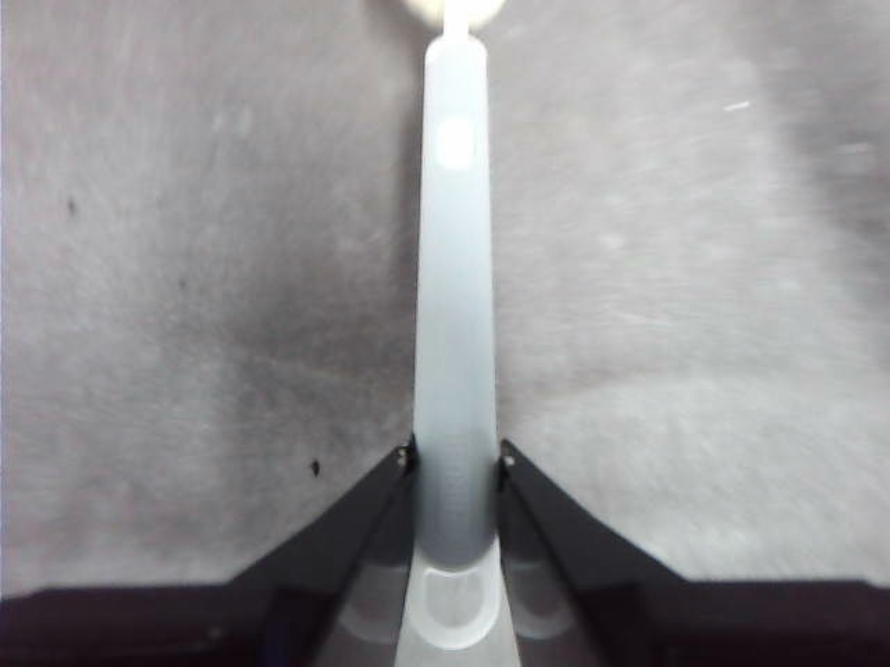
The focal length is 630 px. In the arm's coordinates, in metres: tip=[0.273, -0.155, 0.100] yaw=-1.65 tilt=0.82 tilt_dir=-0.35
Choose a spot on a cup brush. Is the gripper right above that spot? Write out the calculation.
Cup brush: pixel (455, 320)
Where the gripper would land: (455, 462)
Offset right in the image ≈ -0.006 m
Offset up in the image ≈ 0.023 m
Image right, in the arm's axes = (cos(yaw), sin(yaw)) = (cos(-1.65), sin(-1.65)) = (-0.079, -0.997)
Image up, in the arm's axes = (-sin(yaw), cos(yaw)) = (0.997, -0.079)
Move = offset right * image right + offset up * image up = -0.006 * (-0.079, -0.997) + 0.023 * (0.997, -0.079) = (0.023, 0.004) m
Target = tip + move = (0.273, -0.155) + (0.023, 0.004) = (0.296, -0.151) m
Distance to move = sqrt(0.023^2 + 0.004^2) = 0.023 m
Lined up (within 0.02 m)? 0.023 >= 0.02, so no
